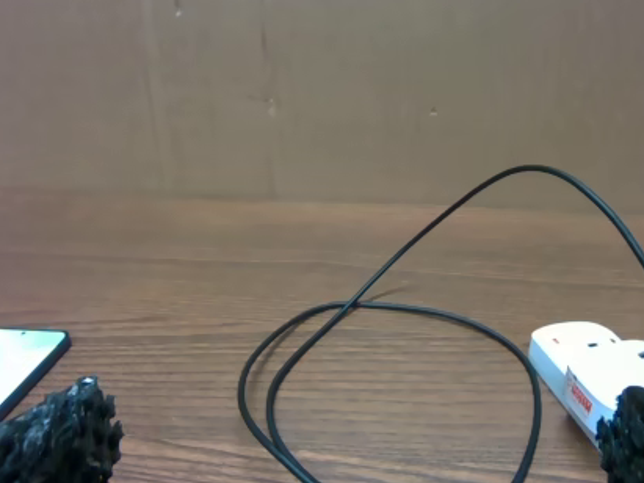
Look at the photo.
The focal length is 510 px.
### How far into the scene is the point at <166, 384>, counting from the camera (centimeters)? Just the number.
37.0

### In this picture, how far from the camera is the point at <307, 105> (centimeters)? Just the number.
60.0

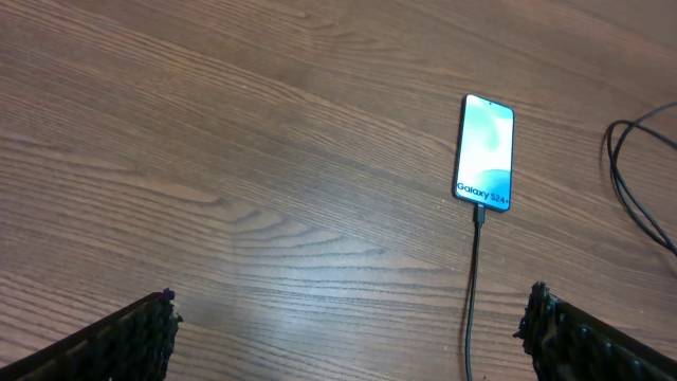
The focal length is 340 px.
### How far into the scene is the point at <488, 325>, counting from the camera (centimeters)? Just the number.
37.4

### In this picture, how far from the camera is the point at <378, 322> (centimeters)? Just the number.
34.9

